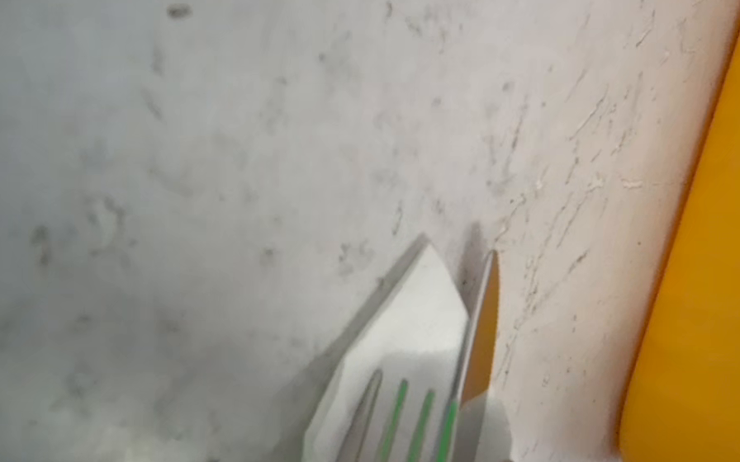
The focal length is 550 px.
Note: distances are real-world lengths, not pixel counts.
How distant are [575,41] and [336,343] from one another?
0.08 metres

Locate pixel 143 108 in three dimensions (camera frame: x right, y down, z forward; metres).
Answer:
(-0.025, -0.012, 0.062)

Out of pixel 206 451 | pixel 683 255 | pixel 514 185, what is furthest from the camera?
pixel 683 255

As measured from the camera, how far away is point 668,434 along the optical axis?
194mm

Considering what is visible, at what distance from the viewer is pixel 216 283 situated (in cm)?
7.3

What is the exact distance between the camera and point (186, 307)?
0.07 meters

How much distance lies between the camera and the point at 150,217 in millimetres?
65

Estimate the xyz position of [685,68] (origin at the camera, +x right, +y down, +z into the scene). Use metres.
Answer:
(0.100, -0.048, 0.181)

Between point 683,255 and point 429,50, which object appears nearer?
point 429,50

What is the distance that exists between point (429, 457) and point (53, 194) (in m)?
0.08

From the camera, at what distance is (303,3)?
0.07m

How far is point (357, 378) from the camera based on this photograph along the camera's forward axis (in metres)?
0.10

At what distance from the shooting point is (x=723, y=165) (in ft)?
0.66

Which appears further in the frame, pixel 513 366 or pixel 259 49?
pixel 513 366

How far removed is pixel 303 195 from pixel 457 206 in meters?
0.04

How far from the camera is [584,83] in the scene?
5.27 inches

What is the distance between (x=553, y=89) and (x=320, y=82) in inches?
2.60

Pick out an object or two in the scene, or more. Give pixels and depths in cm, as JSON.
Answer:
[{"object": "utensils", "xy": [471, 346], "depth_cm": 11.3}]
